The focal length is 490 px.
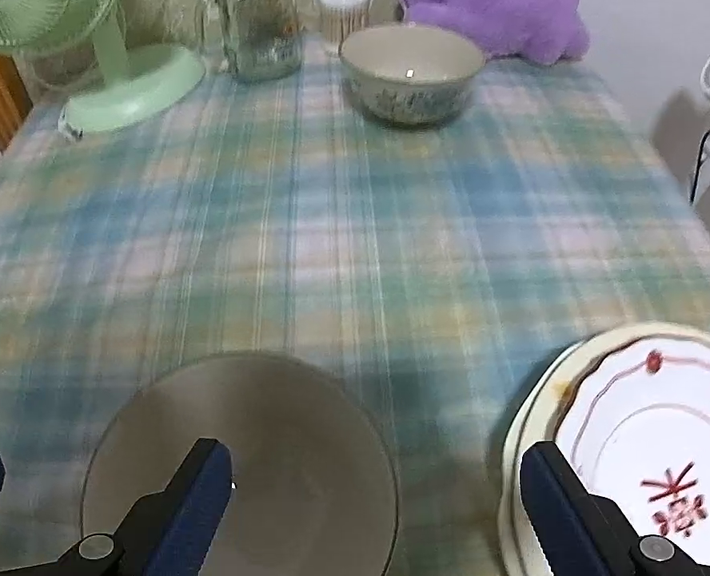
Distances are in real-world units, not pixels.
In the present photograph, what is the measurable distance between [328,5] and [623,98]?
0.49 meters

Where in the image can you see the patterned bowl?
(412,75)

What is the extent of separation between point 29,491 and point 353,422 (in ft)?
0.73

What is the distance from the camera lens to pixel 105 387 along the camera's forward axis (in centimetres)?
28.4

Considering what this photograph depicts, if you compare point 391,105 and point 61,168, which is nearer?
point 391,105

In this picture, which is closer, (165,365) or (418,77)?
(165,365)

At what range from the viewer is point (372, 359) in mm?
293

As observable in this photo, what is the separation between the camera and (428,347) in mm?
297

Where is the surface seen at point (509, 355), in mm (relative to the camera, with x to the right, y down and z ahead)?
(95, 41, 292)

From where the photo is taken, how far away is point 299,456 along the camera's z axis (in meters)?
0.19

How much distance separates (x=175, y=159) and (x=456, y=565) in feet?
1.28

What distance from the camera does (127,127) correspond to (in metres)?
0.46

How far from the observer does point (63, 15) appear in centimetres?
32.4

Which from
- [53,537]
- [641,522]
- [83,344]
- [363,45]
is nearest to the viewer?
[641,522]

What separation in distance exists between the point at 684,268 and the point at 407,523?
0.29 m

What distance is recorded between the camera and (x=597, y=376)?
0.22 m

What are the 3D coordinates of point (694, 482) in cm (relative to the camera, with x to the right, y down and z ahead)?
(18.7, 10.5, 20.9)

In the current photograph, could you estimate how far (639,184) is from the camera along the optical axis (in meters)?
0.39
